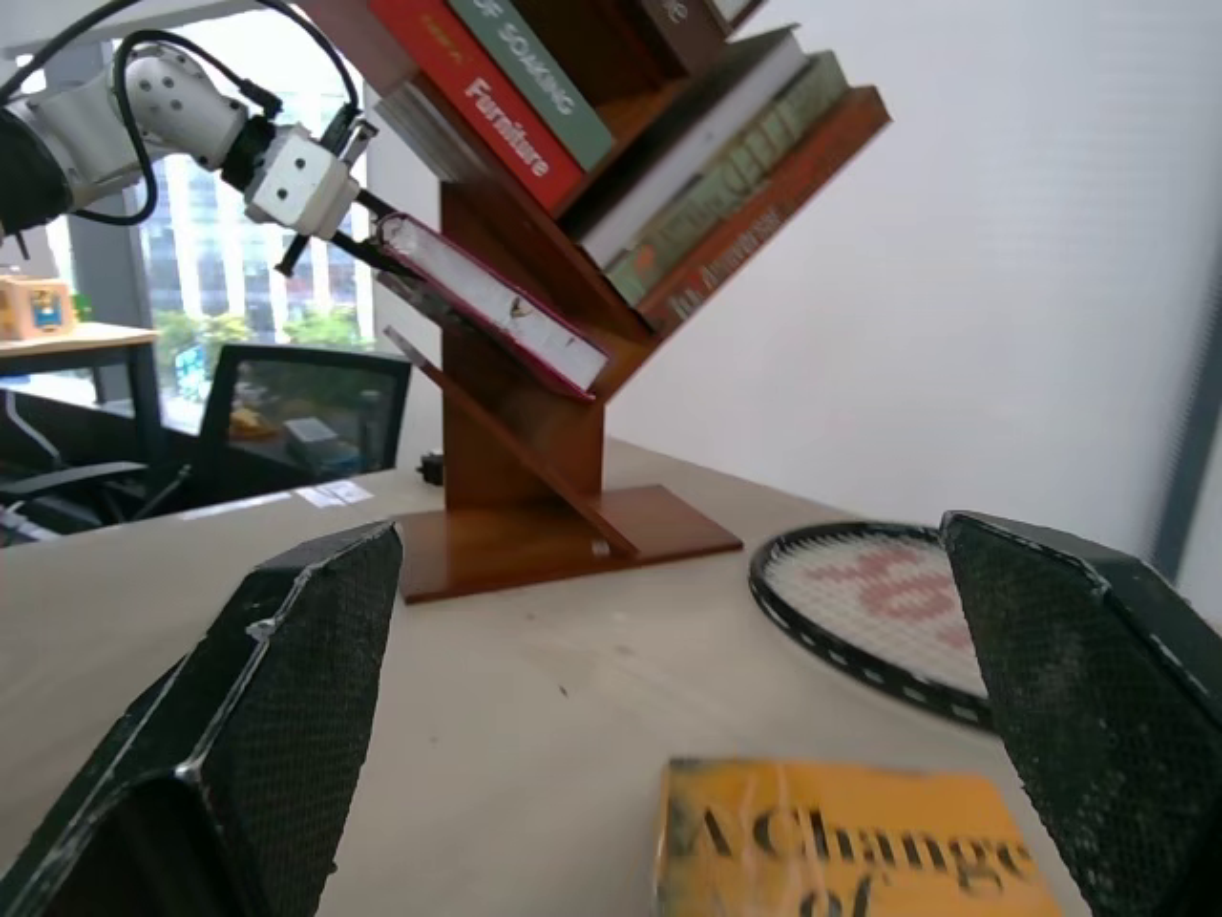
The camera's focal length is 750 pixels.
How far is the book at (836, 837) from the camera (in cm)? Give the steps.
Physical span: about 15.2 cm
Edges: (659, 837), (1022, 837)
Apparent span = 1022 - 659 = 363 px
Depth = focal length * physical span / apparent span = 750 * 15.2 / 363 = 31.4 cm
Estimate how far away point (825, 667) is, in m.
0.472
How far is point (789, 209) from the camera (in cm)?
56.0
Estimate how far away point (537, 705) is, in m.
0.431
